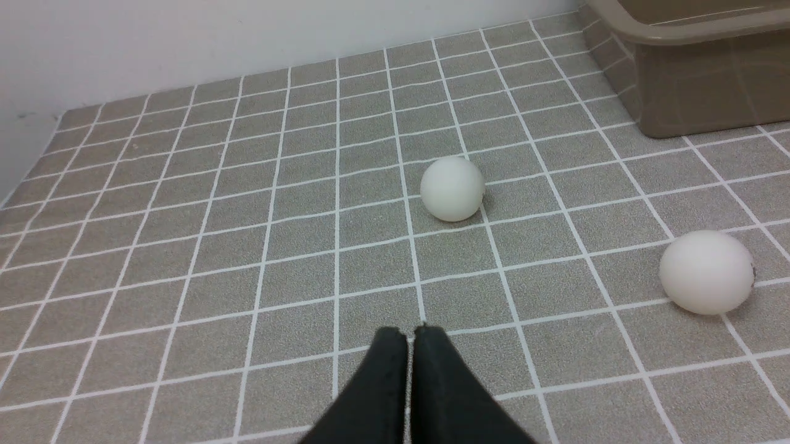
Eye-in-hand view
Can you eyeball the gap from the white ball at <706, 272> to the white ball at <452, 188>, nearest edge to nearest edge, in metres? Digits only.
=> 0.11
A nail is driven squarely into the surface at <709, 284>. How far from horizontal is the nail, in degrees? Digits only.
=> 16
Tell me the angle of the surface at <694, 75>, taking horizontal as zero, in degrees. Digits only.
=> 77
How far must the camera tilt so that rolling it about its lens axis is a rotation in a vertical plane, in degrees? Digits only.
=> 41
